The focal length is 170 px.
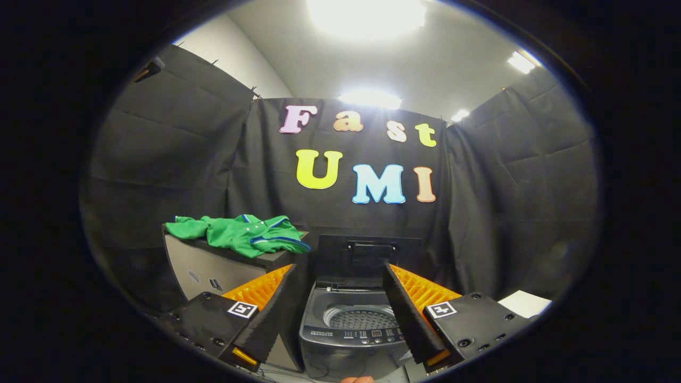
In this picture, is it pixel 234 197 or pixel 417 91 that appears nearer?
pixel 234 197

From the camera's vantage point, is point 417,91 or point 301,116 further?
point 417,91

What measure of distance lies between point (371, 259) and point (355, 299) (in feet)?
0.58

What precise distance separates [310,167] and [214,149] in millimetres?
710

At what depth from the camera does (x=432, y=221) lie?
118.5cm

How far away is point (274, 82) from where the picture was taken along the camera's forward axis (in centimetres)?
162.2

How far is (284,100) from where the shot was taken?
3.965 feet

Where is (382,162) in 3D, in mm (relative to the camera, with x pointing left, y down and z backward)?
(-261, -297, -1190)

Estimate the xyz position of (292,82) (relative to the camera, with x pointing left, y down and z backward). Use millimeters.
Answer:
(798, -2010, -1964)

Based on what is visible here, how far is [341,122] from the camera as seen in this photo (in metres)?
1.24

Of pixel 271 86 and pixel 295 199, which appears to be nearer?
pixel 295 199

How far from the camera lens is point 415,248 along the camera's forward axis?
0.56 meters

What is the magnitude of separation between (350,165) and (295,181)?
0.40m

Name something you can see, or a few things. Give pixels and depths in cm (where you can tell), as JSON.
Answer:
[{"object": "dark-topped cabinet", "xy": [213, 266], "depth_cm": 27.7}, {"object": "green garment", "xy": [242, 234], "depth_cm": 31.8}, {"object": "small grey top-loading washing machine", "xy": [351, 335]}]

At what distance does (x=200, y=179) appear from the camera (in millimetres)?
778

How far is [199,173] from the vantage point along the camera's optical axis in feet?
2.50

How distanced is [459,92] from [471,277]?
2821mm

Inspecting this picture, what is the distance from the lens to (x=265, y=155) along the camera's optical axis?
1.10m
